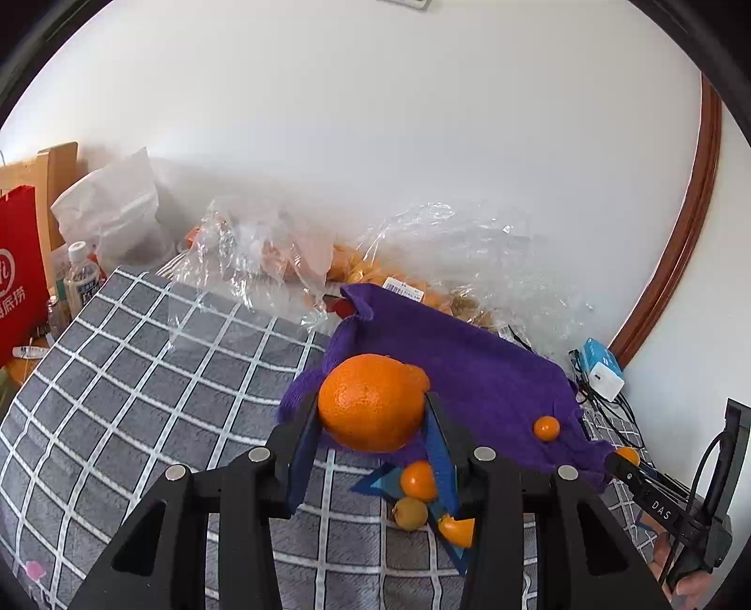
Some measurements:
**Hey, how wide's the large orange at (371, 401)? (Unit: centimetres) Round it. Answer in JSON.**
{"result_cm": 4}

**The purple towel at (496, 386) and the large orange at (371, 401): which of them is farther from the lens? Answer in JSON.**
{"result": "purple towel"}

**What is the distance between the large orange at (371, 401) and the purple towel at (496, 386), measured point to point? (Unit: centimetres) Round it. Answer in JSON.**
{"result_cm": 29}

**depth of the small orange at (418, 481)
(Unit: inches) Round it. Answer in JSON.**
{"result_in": 7}

